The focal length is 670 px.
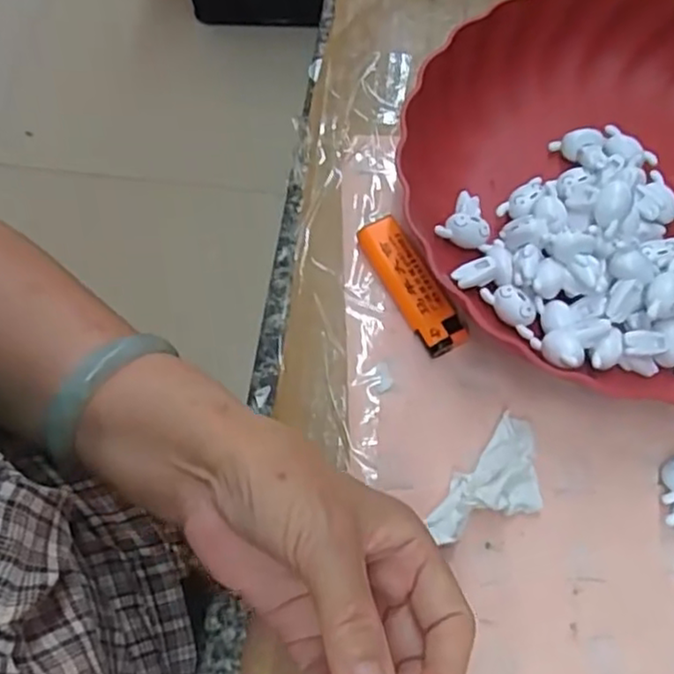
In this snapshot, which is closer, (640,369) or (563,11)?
(640,369)

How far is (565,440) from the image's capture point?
32.4cm

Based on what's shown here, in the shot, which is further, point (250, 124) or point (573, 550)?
point (250, 124)

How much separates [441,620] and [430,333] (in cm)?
14.0

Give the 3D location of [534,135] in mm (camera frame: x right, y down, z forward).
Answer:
(123, -124, 407)

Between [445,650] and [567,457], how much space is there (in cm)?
12.2

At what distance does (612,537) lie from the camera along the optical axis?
1.005ft

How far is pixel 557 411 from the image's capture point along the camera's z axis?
329mm

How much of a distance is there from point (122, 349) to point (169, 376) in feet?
0.084

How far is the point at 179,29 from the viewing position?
1569 millimetres

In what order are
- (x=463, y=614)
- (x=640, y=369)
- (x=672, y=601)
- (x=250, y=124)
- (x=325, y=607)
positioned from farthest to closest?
1. (x=250, y=124)
2. (x=640, y=369)
3. (x=672, y=601)
4. (x=463, y=614)
5. (x=325, y=607)

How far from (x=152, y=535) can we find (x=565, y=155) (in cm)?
31.1

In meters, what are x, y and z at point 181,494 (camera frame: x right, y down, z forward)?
(-0.060, 0.062, 0.271)

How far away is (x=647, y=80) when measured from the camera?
40.6 cm

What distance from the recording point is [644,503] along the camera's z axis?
12.26 inches

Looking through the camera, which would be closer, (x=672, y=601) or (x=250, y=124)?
(x=672, y=601)

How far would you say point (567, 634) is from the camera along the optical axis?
290mm

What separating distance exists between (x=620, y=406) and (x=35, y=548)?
0.870 feet

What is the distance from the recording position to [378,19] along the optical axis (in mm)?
439

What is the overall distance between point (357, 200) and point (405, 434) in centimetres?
13.9

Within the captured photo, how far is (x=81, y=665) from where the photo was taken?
23.2 cm

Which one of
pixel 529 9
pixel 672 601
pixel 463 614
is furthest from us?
pixel 529 9

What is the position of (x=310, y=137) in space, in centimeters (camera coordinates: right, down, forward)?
(-1.4, -11.8, 40.2)
